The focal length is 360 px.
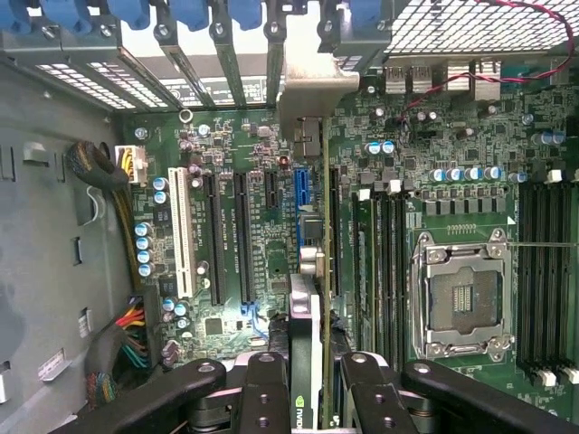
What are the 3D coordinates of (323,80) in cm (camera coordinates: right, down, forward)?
(1.3, -5.4, 13.6)

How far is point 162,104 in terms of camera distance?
0.221m

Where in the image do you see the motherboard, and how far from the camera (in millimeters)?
(243,145), 245 millimeters

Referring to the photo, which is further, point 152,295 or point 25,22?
point 152,295

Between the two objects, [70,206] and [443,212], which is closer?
[70,206]

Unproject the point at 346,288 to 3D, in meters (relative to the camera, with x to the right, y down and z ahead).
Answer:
(0.042, 0.049, 0.257)

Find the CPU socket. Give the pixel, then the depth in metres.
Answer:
(456, 288), 0.261 metres

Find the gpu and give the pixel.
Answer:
[323,271]

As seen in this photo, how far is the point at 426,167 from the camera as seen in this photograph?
0.831 ft

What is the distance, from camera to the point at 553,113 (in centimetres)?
25.6

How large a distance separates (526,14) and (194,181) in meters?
0.198

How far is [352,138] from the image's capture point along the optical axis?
0.248 meters

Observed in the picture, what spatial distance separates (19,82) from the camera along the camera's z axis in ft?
0.488

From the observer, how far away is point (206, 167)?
9.64 inches

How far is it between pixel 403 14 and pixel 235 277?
7.28 inches

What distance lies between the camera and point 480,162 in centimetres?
25.6

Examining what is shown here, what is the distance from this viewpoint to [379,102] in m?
0.246

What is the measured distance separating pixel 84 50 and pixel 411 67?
187 mm

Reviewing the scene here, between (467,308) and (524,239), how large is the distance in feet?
0.218

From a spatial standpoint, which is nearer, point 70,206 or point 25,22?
point 25,22
